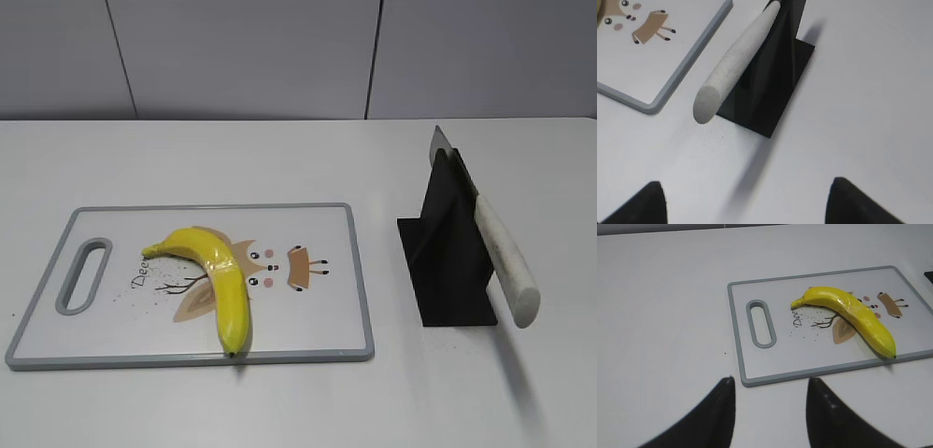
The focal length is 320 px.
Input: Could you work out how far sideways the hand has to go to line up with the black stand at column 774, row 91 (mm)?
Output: right 37
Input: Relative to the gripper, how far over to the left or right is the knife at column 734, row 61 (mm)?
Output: left 8
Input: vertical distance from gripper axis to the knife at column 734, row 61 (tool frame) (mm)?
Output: up 26
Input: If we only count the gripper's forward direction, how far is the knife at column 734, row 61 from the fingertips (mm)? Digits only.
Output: 144
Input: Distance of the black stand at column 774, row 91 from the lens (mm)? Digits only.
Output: 402
